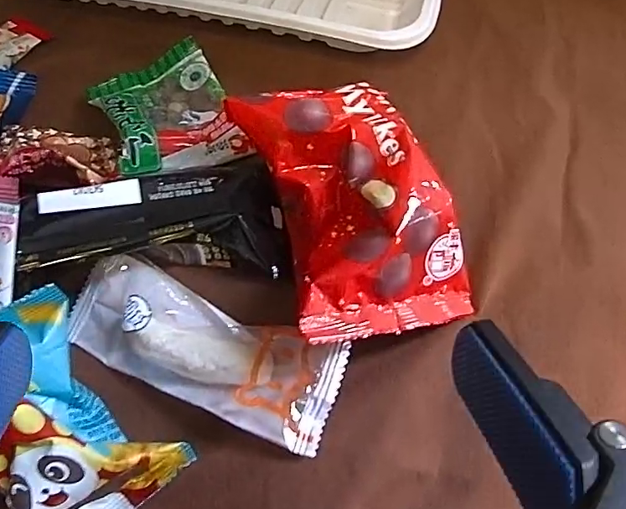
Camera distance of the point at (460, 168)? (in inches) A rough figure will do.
That's 9 inches.
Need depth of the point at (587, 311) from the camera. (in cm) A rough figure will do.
20 centimetres or so.
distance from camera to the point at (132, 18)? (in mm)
Looks like 265 millimetres.
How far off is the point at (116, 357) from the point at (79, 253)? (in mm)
~45 millimetres
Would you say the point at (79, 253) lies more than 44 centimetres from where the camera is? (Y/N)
N
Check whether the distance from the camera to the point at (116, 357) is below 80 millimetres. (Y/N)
N
